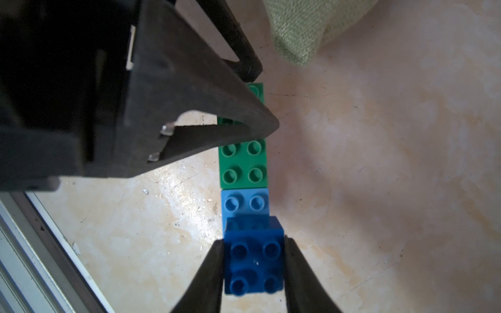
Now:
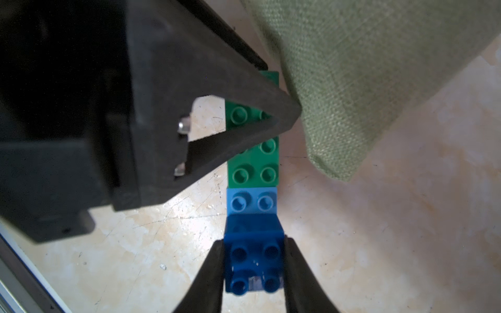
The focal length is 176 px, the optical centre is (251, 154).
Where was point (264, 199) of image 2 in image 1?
moved
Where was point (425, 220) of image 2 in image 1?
[402, 164]
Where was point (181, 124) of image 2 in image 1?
moved
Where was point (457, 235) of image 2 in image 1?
[433, 181]
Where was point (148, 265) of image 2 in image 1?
[131, 189]
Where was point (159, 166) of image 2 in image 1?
moved
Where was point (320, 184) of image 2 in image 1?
[300, 122]
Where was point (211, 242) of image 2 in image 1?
[192, 172]
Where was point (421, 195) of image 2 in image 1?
[399, 138]
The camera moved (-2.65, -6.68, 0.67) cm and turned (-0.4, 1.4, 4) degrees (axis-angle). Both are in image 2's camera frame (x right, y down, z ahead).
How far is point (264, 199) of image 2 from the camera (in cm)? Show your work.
In image 1: it moved, so can't triangulate
Depth by eye ≈ 11.1 cm
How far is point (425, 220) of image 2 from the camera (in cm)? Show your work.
In image 1: (402, 164)
Lens distortion: small
Corrected for the turn = (402, 164) rotated by (0.4, -1.4, -4) degrees = (395, 152)
Shift in y = 152 - 220 = -68 px
Pixels from centre = 152 - 154 = -2 px
Depth = (focal length * move down - pixels from centre * move ahead) / shift = (176 * (-6.68) - (-2) * 0.67) / (-68) = (-1175.68 - (-1.34)) / (-68) = -1174.34 / (-68) = 17.3 cm
